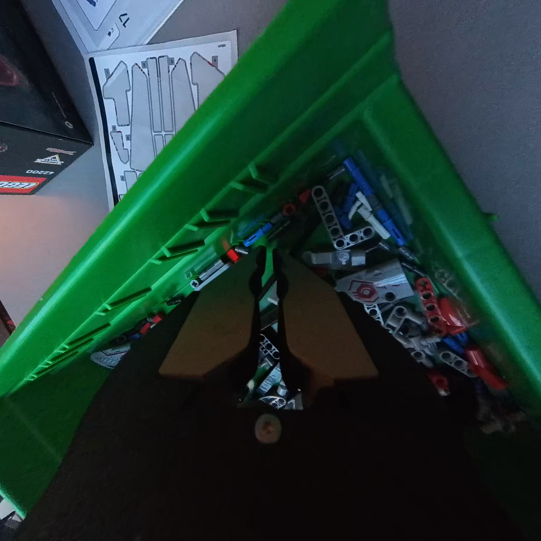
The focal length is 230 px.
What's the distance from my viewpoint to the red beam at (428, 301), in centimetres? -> 12.7
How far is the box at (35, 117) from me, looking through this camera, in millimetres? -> 140
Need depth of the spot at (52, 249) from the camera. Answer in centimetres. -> 21.6
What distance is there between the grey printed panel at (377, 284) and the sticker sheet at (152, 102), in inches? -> 7.3
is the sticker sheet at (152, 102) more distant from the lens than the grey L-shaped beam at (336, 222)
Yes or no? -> Yes
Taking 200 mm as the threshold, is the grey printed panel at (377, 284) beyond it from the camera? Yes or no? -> No
